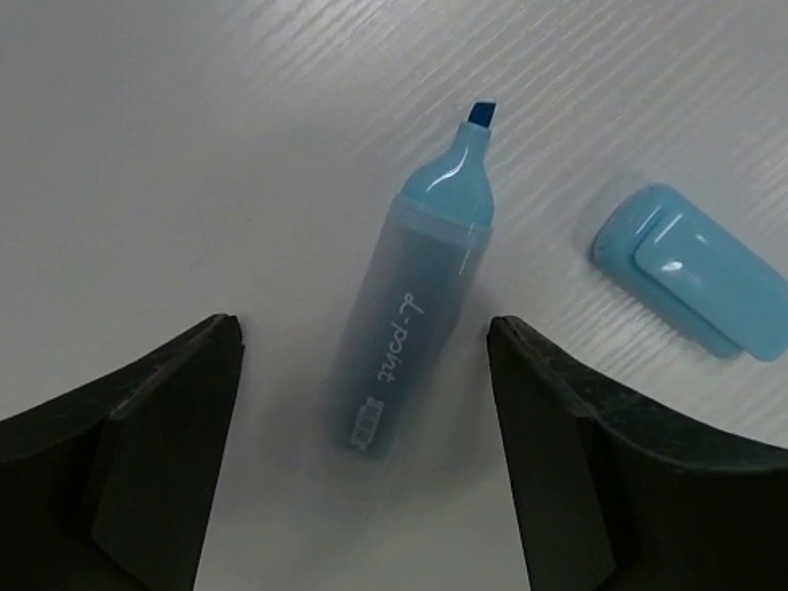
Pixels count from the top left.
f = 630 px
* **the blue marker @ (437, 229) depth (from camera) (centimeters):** 13
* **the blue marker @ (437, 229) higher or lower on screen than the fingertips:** higher
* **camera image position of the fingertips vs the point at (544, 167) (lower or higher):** lower
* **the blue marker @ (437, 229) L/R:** right
